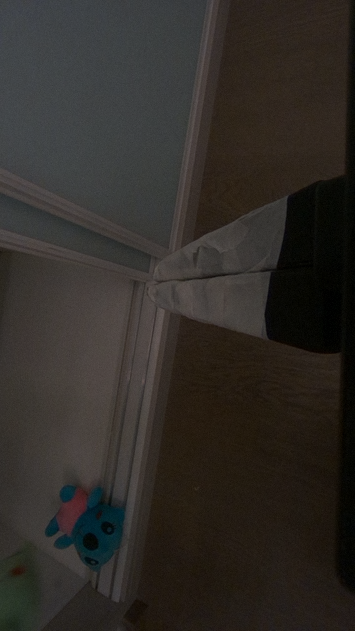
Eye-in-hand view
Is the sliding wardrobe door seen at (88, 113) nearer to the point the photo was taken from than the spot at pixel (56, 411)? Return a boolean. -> True
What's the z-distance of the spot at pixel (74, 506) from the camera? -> 75.4 centimeters
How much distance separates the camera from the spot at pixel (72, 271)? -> 87.2 centimeters
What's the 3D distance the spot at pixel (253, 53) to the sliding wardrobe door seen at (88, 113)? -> 60.8 centimeters
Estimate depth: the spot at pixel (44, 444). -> 87.7 centimeters
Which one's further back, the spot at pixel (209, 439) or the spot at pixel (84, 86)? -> The spot at pixel (209, 439)
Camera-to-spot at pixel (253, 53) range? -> 80.9 centimeters
